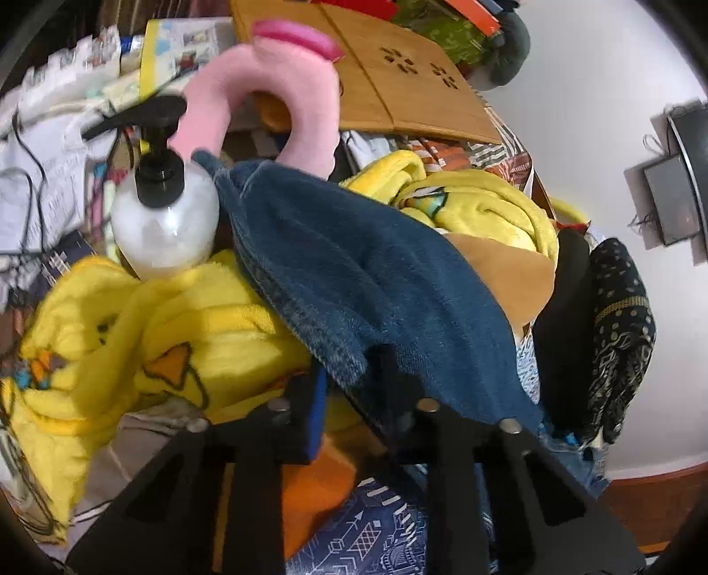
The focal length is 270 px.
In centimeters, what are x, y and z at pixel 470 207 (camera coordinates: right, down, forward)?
(9.7, -6.6, 20.8)

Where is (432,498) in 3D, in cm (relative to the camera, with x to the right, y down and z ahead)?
(1.8, 4.9, 4.6)

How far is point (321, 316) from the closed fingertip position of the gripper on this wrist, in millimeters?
35

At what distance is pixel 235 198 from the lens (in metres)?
0.134

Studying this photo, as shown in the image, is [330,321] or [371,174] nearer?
[330,321]

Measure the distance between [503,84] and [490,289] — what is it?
1.486 m

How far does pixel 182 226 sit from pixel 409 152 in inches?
9.72

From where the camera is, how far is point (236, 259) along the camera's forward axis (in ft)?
0.411

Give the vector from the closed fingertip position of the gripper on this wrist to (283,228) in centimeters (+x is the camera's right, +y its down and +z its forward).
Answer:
(-3.5, -6.3, 0.1)

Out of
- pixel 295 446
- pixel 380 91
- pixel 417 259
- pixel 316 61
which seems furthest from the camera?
pixel 380 91

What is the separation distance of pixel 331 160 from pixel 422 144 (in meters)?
0.238

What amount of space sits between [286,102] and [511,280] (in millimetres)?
231

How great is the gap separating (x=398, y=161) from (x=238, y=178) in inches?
7.00

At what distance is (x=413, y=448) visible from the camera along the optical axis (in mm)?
67

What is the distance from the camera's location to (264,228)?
0.129 metres

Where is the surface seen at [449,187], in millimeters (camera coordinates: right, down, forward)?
(84, -87, 219)

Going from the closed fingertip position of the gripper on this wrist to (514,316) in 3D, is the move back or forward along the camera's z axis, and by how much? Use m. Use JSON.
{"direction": "forward", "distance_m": 0.060}

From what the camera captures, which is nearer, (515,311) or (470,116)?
(515,311)

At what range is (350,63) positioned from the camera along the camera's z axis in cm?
27.6

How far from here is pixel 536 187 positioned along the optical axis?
0.691 m

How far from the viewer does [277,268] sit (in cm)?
11.7

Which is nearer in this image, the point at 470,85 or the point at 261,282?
the point at 261,282

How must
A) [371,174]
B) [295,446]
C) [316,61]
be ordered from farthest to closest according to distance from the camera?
1. [371,174]
2. [316,61]
3. [295,446]

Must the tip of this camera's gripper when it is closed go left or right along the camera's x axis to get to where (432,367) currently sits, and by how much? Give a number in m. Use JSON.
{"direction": "right", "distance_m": 0.036}

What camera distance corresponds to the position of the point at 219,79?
6.62 inches

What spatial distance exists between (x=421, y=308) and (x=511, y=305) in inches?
4.39

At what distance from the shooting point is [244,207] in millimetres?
132
